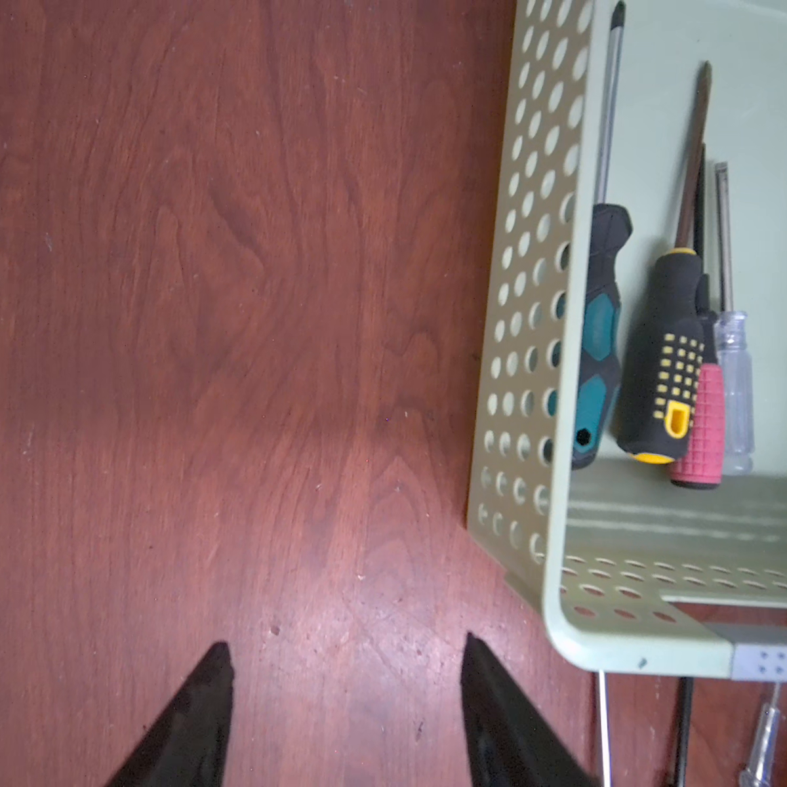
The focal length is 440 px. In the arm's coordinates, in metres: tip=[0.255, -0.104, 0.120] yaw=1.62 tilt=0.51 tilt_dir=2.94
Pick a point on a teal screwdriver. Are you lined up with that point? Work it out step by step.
Teal screwdriver: at (612, 222)
Where the gripper would land: (320, 524)
Gap right in the picture ~ 0.124 m
Gap up in the picture ~ 0.125 m
Picture right, in the arm's axes = (cos(yaw), sin(yaw)) = (cos(1.62), sin(1.62)) = (-0.049, 0.999)
Picture up, in the arm's axes = (-sin(yaw), cos(yaw)) = (-0.999, -0.049)
Move = gap right * picture right + gap up * picture up = 0.124 * (-0.049, 0.999) + 0.125 * (-0.999, -0.049) = (-0.131, 0.118) m
New position = tip + move = (0.255, -0.104) + (-0.131, 0.118) = (0.124, 0.014) m
Length of the move = sqrt((-0.131)**2 + 0.118**2) = 0.176 m
Lined up (within 0.02 m)? 0.176 >= 0.02, so no
